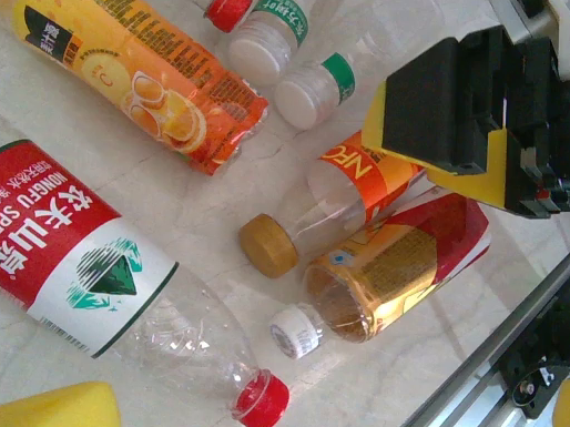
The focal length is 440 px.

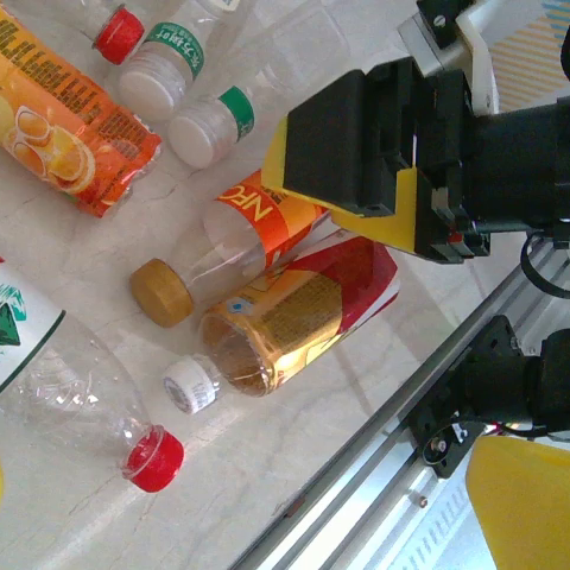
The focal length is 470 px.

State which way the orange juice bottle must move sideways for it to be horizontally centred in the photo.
right
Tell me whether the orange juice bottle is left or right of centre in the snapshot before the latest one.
left
